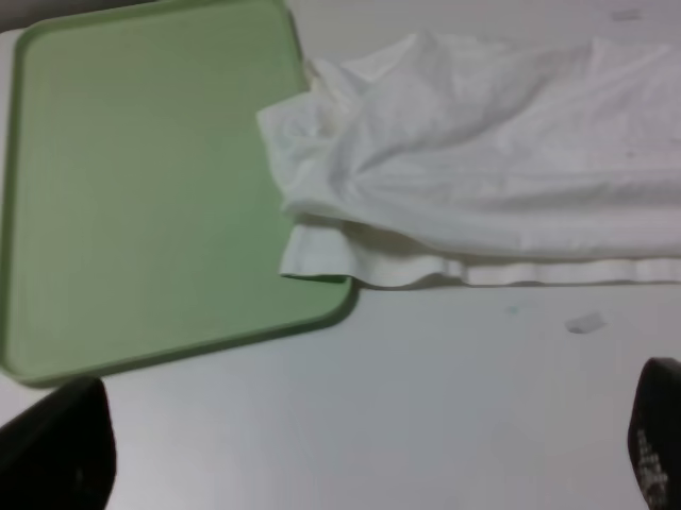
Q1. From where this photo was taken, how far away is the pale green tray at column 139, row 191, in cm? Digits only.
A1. 51.4

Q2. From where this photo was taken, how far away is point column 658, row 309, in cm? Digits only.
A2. 47.7

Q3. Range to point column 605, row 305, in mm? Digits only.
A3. 477

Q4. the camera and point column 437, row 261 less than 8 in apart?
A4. Nope

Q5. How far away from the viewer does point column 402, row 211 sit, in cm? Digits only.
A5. 49.8

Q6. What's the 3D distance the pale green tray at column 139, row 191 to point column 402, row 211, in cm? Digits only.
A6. 20.9

